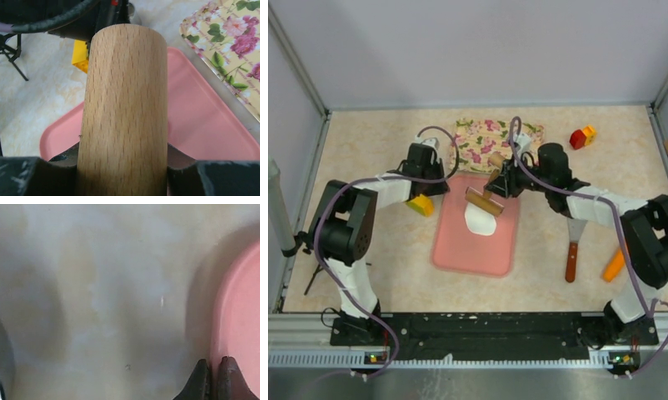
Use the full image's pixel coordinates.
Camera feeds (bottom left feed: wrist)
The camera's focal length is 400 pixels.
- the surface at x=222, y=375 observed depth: 5 inches.
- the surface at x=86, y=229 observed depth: 5 inches.
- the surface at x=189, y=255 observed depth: 6 inches.
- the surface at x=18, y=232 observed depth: 5 inches.
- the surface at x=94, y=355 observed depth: 6 inches.
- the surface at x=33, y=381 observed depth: 6 inches.
